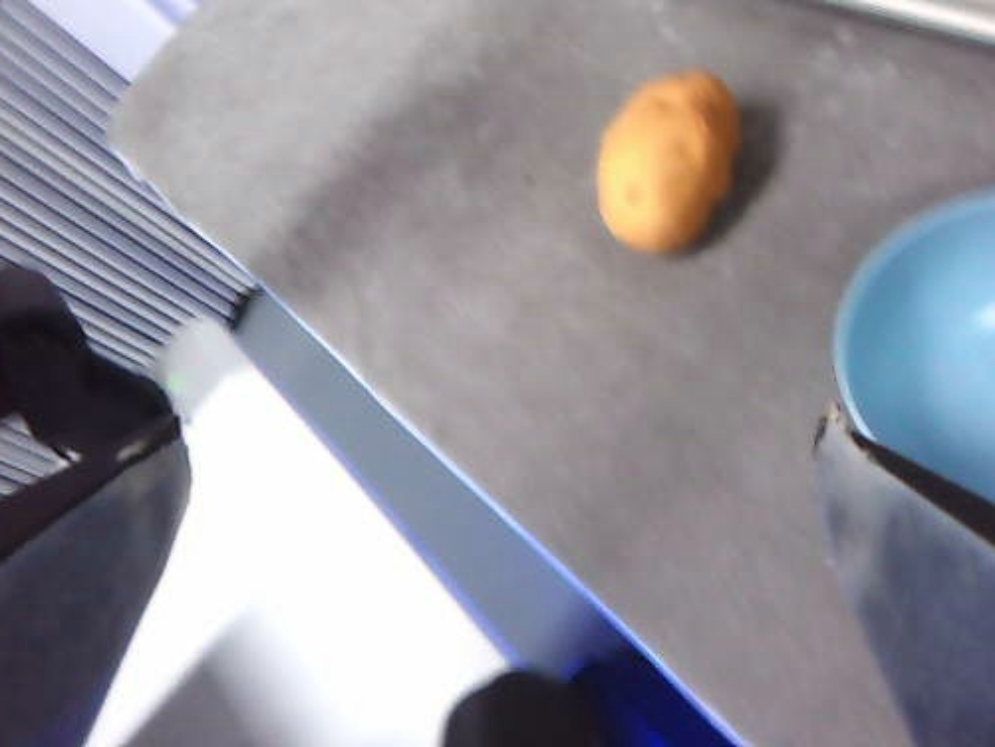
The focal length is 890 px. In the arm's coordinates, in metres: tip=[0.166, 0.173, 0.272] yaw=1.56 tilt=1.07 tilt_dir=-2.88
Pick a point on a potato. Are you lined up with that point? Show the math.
Potato: pixel (666, 159)
Spot straight below the gripper: (818, 735)
Offset right in the picture: about -0.014 m
Offset up in the picture: about 0.236 m
Picture right, in the arm's axes = (cos(yaw), sin(yaw)) = (cos(1.56), sin(1.56)) = (0.011, 1.000)
Picture up, in the arm's axes = (-sin(yaw), cos(yaw)) = (-1.000, 0.011)
Move = offset right * picture right + offset up * picture up = -0.014 * (0.011, 1.000) + 0.236 * (-1.000, 0.011) = (-0.236, -0.011) m
New position = tip + move = (0.166, 0.173) + (-0.236, -0.011) = (-0.070, 0.162) m
Distance to move = sqrt((-0.236)^2 + (-0.011)^2) = 0.236 m
Lined up (within 0.02 m)? 0.236 >= 0.02, so no
